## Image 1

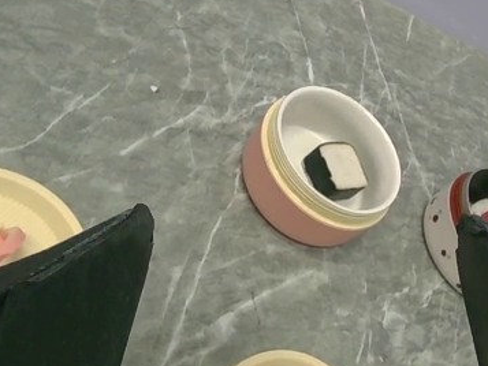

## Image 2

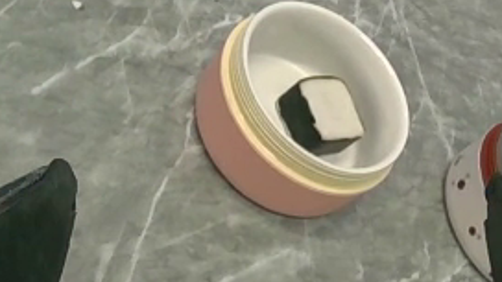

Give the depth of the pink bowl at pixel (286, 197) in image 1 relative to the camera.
~0.360 metres
